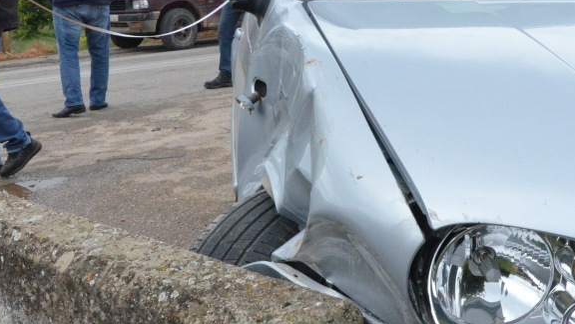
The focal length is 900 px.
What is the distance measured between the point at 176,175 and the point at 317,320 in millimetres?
3837

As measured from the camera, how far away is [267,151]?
2162 millimetres

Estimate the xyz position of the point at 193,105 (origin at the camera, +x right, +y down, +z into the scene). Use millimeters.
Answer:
(-799, -478, 7629)

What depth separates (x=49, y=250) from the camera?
6.16 feet

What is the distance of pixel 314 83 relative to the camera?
1707 mm

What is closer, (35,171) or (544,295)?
(544,295)

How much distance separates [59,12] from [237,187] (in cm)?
493

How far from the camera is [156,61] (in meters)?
12.1

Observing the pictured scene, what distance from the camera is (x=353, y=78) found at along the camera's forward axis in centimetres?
165

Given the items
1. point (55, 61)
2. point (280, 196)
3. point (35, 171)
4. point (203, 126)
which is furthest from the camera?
point (55, 61)

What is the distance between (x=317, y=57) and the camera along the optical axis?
5.89 ft

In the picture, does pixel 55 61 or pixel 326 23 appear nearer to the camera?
pixel 326 23

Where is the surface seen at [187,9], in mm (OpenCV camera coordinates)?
(-1622, -2460, 14500)

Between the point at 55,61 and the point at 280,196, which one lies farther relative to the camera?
the point at 55,61

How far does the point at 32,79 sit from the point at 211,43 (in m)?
4.85

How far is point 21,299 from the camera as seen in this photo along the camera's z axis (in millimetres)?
1977

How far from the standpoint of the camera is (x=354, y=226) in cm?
142

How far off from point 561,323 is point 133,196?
3688mm

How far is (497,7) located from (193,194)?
2816 millimetres

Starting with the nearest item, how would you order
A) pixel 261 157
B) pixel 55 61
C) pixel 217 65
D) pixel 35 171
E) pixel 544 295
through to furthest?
pixel 544 295
pixel 261 157
pixel 35 171
pixel 217 65
pixel 55 61

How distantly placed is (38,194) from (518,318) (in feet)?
13.3

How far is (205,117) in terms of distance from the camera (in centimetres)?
698

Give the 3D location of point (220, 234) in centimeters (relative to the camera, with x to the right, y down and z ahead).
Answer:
(-16, 17, 216)
